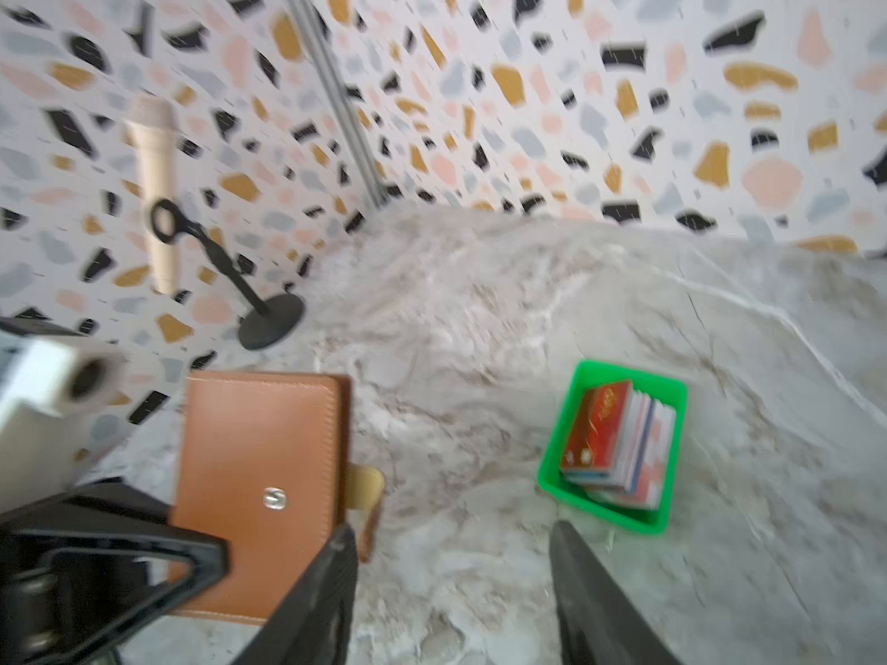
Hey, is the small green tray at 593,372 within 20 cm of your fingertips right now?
no
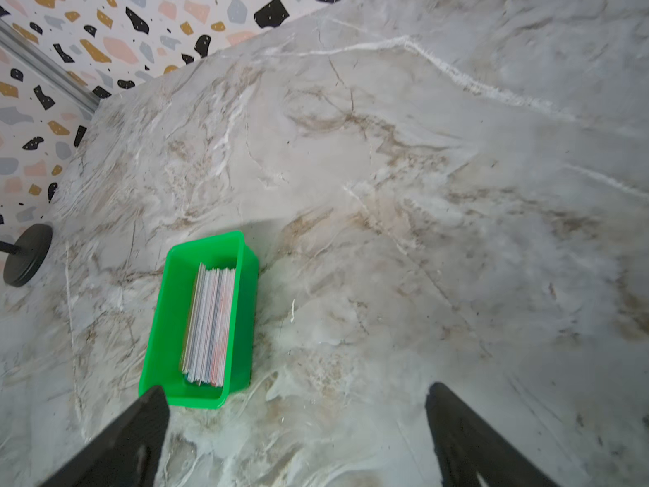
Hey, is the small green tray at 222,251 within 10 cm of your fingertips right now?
no
